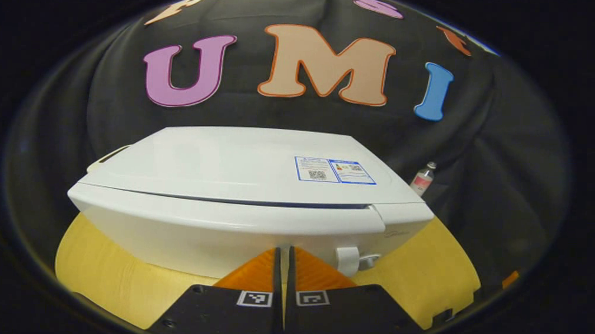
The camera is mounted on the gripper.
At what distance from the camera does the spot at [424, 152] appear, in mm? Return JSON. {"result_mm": 540}
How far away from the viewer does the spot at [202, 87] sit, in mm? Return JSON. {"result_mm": 408}
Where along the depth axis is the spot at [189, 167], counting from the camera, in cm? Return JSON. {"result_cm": 17.9}
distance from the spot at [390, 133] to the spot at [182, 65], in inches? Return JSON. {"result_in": 25.1}
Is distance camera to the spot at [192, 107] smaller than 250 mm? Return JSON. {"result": false}
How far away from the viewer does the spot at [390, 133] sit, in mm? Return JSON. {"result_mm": 527}
